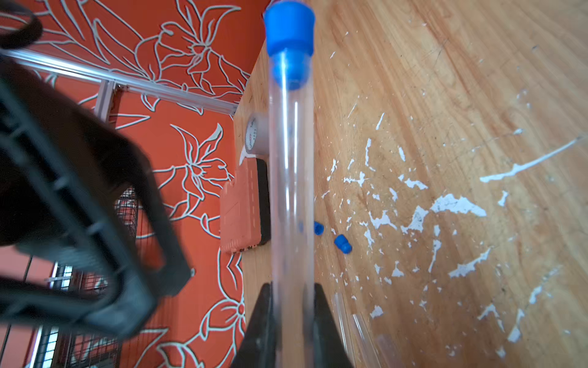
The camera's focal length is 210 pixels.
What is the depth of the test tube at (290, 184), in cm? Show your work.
Physical size ≈ 1.4 cm
Endpoints: (269, 184), (313, 184)
Size in pixels = 313 - 269 = 44 px
Distance from the camera = focal length × physical size / size in pixels = 210 × 1.4 / 44 = 6.7 cm
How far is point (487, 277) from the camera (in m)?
0.153
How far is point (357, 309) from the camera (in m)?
0.252
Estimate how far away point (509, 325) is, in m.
0.142
